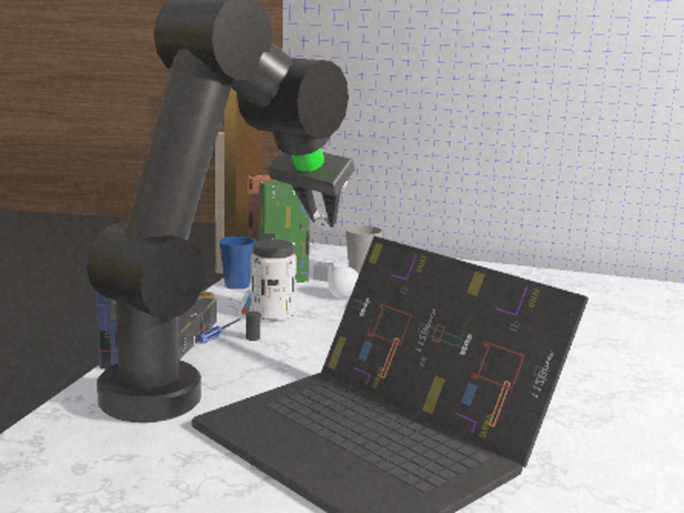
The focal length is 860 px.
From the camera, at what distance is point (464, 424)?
1012 mm

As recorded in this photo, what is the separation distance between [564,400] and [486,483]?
0.909 feet

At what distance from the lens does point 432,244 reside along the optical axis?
6.006 ft

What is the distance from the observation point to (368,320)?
115.1cm

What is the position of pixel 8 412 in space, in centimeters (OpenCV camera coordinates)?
(-101.7, 47.6, 258.3)

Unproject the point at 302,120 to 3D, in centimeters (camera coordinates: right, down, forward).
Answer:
(-5.0, -16.9, 106.2)

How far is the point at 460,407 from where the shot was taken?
1.023 metres

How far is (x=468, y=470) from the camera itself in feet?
3.072

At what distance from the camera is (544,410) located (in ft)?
3.145

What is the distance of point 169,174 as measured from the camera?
101.1 cm

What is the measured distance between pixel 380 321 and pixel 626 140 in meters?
0.793

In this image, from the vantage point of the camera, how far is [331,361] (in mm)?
1169

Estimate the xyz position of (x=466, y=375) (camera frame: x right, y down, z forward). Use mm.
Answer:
(149, 143, 1031)

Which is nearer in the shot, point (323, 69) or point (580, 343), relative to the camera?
point (323, 69)

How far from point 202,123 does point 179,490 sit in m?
0.425

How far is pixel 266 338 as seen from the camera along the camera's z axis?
4.317 ft

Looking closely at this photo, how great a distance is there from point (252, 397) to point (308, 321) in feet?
1.041

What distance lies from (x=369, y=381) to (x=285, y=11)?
3.162 ft

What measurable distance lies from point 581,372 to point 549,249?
564 millimetres
